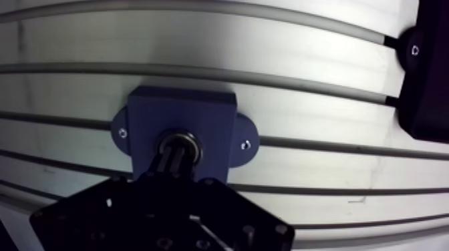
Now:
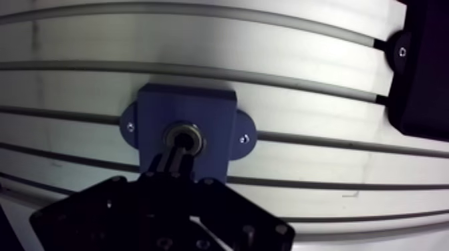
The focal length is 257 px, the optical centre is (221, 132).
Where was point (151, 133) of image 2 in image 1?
[143, 141]
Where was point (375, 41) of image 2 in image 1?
[386, 38]
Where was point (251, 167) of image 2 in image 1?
[252, 174]
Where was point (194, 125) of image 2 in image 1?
[190, 134]
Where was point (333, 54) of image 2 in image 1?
[341, 52]
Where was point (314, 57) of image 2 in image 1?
[320, 55]
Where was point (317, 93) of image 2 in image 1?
[323, 95]
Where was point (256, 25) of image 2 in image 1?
[257, 21]
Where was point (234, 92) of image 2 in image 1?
[233, 94]
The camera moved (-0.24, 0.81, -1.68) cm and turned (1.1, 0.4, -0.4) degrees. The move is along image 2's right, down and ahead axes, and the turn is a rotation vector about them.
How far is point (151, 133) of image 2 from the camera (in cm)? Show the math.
Same point in image 1: (143, 141)
Lens distortion: small
Without the rotation = (143, 141) rotated by (-1.1, -0.4, 0.4) degrees = (141, 145)
Parallax in y = 145 - 133 = 12 px
Pixels from centre = 145 - 132 = 13 px
Depth = (focal length · move down - pixels from centre · move ahead) / parallax = (257 · 0.81 - 13 · (-1.68)) / 12 = (208.17 - (-21.84)) / 12 = 230.01 / 12 = 19.2 cm
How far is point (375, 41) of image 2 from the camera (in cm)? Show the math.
Same point in image 1: (386, 38)
Lens distortion: too large to triangulate
Depth ≈ 19.0 cm
